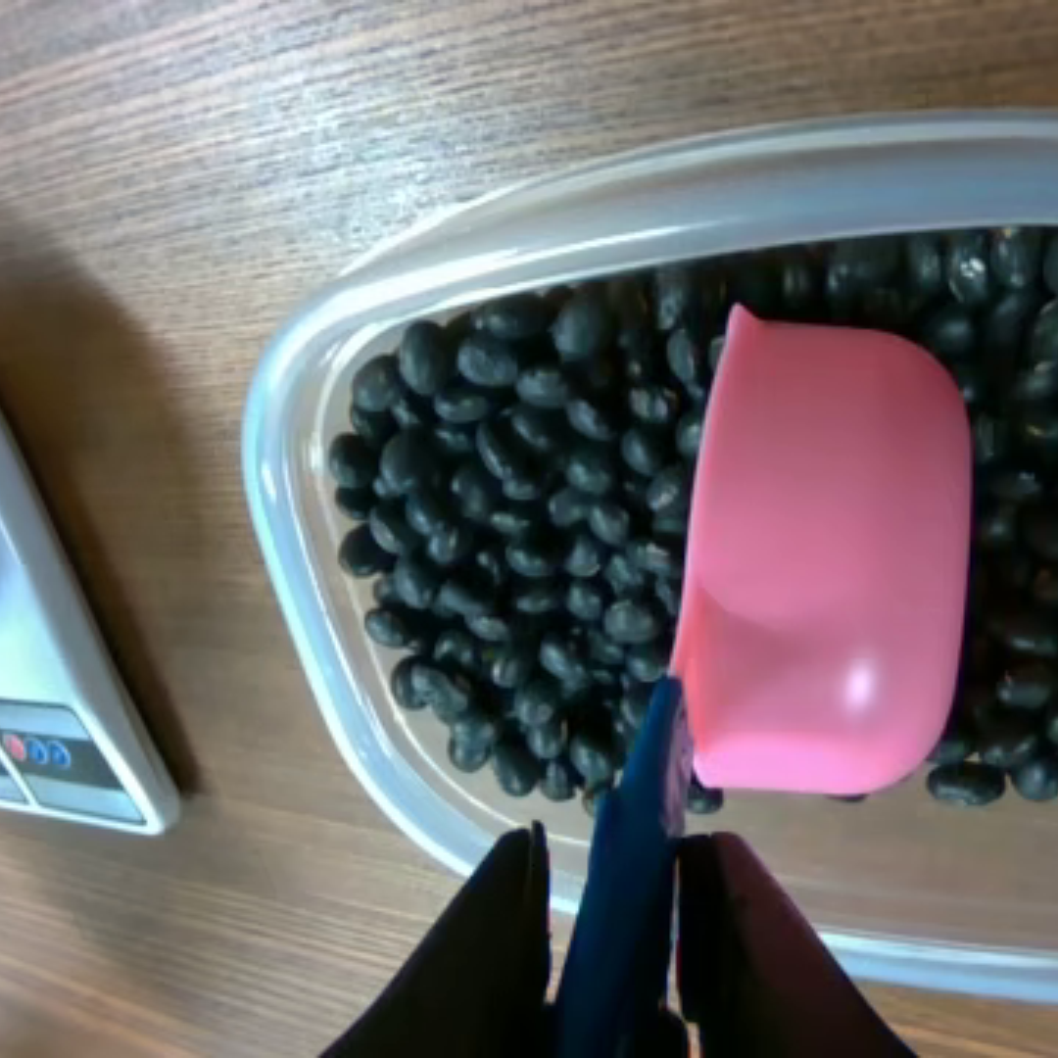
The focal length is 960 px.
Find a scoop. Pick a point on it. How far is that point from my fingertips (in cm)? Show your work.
Where the fingertips would meet: pixel (623, 877), depth ~ 9.5 cm
Scoop: pixel (827, 530), depth ~ 12.6 cm
Forward = object depth - fingertip depth = 12.6 - 9.5 = 3.1 cm
Right of the fingertips ~ 2.7 cm
Down from the fingertips ~ -3.4 cm
Straight-line distance = sqrt(forward**2 + right**2 + down**2) = sqrt(3.1**2 + 2.7**2 + (-3.4)**2) = 5.3 cm
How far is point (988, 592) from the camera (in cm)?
15.2
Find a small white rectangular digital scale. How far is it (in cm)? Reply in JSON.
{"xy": [19, 736], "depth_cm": 34.3}
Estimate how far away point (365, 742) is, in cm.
17.5
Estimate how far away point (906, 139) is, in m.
0.10
